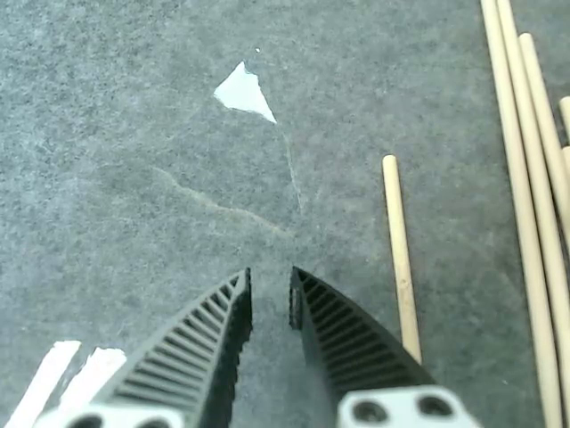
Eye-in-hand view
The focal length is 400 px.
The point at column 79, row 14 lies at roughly 19 centimeters from the camera.
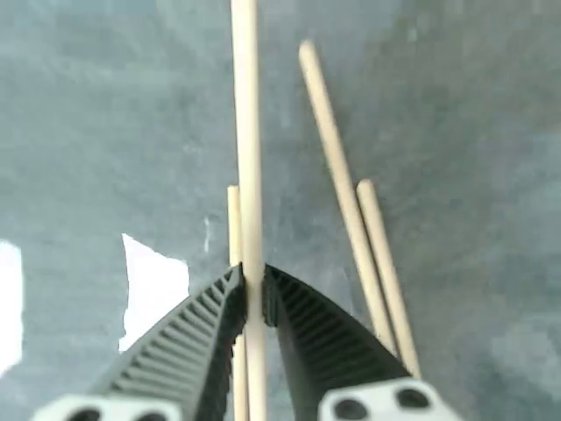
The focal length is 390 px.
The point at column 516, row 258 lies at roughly 17 centimeters from the camera.
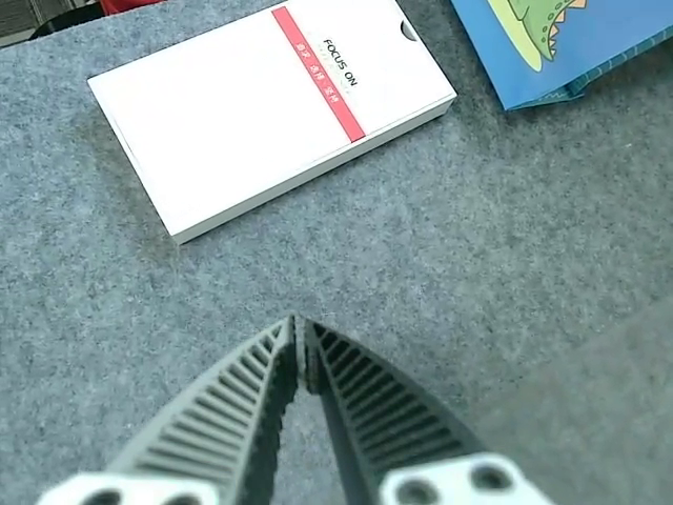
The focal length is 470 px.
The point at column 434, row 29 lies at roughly 33 centimeters from the camera.
